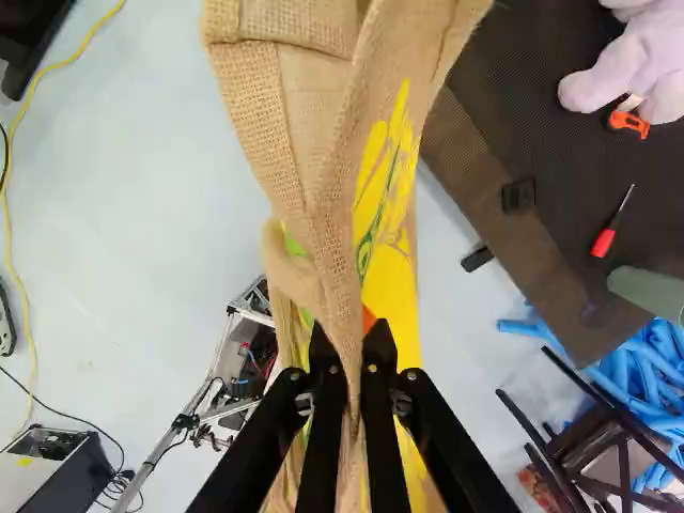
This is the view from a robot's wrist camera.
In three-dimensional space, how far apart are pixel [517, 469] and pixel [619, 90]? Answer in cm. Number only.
219.2

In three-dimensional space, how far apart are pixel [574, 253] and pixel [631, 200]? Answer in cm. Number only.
15.8

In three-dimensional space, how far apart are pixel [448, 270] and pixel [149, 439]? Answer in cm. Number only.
208.0

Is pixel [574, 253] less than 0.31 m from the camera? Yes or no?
No

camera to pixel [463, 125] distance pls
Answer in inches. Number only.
20.0

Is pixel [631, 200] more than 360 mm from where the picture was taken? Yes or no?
Yes

